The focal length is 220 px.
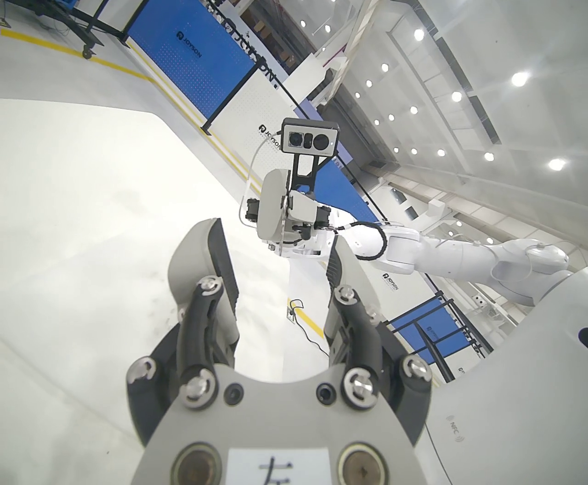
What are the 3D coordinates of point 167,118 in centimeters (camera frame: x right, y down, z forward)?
(-125.2, -132.5, 225.9)

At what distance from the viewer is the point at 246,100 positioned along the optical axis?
274.0 cm

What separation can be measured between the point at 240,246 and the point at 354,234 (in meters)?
0.308

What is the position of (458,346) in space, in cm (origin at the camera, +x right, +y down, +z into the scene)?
(292.5, 174.3, 355.0)

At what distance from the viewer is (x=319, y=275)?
3174 mm

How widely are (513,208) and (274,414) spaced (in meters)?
6.275

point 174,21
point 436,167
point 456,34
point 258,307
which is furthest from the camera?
point 436,167

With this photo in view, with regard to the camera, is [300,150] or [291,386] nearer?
[291,386]

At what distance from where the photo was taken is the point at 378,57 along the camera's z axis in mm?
5015

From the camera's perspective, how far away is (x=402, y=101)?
5376mm

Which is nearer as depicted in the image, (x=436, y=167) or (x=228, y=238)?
(x=228, y=238)

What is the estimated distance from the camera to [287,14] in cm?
494.2

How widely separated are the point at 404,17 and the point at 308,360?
20.132 ft

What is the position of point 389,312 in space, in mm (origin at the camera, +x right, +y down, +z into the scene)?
(1883, 1251, 3914)

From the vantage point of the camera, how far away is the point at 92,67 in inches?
65.19

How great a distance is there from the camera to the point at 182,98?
2771 millimetres

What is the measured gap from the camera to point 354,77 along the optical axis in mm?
6057

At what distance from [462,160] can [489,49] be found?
97.23 inches

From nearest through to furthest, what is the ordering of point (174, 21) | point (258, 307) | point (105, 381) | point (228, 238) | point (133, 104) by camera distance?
point (105, 381)
point (258, 307)
point (228, 238)
point (133, 104)
point (174, 21)

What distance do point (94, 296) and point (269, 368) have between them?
0.945ft

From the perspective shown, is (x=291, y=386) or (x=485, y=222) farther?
(x=485, y=222)

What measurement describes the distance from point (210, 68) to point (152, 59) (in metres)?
0.759

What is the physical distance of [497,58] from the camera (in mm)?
3093
